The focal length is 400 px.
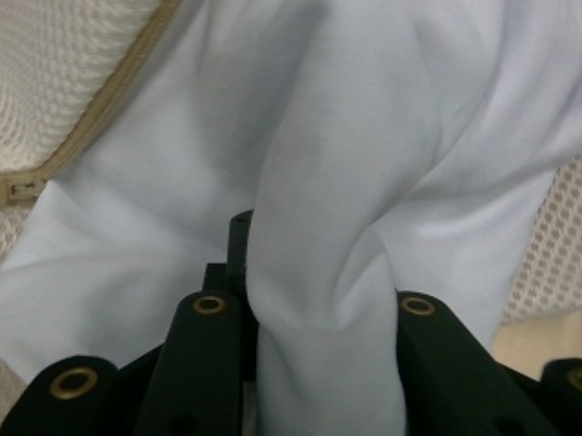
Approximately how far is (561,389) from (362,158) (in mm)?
45

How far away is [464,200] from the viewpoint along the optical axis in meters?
0.12

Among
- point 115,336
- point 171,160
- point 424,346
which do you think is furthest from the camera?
point 171,160

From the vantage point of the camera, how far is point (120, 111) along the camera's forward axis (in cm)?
11.5

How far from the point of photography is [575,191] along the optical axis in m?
0.17

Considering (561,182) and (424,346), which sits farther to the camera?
(561,182)

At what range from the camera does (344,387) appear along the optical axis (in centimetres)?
6.2

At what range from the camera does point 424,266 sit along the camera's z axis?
12.1 centimetres

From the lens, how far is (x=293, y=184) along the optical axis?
0.07 m

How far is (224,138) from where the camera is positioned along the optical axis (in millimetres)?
117

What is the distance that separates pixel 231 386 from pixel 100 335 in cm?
5.7

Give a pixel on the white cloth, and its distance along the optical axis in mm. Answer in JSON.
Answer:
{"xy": [342, 137], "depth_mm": 69}

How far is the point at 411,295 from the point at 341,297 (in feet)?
0.06

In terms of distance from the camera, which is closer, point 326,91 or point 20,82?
point 326,91

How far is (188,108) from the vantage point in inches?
4.65

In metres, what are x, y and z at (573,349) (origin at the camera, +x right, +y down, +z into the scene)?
(0.108, 0.050, 0.160)

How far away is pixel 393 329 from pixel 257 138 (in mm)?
67

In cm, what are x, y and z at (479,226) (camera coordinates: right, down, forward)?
(5.9, 0.3, 13.0)
